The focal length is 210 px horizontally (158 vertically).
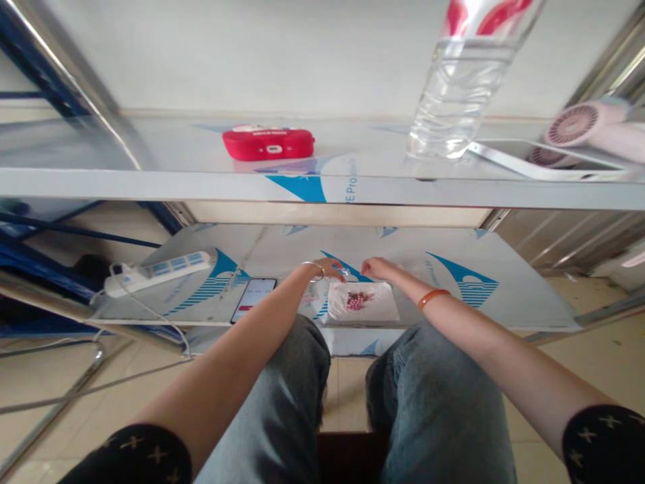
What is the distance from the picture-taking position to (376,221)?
80.5 cm

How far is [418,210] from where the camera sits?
30.92 inches

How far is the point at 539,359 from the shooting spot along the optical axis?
0.579 ft

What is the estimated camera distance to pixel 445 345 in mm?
268

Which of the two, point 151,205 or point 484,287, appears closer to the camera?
point 484,287

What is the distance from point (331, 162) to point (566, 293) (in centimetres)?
165.1

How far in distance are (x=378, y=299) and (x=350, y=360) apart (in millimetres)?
520

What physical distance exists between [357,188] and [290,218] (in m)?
0.693

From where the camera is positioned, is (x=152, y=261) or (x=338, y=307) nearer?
(x=338, y=307)

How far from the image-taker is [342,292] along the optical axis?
22.28 inches

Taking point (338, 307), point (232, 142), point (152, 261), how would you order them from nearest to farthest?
point (232, 142), point (338, 307), point (152, 261)

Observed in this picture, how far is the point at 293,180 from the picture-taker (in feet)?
0.612

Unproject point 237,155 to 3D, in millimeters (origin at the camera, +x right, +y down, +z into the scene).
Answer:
(-81, -112, 218)

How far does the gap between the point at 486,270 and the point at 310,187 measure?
0.655 meters

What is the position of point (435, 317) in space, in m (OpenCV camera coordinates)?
(0.159, 0.142, 0.286)

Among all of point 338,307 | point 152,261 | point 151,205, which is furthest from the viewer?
point 151,205

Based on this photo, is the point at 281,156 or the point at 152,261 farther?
the point at 152,261

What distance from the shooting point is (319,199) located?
20.1 centimetres

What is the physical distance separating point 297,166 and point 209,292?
54.4 cm

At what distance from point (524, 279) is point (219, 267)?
87.2cm

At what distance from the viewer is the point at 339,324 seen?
0.501 meters

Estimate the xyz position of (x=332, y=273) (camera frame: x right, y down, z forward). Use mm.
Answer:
(24, 93, 471)

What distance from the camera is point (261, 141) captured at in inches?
8.18
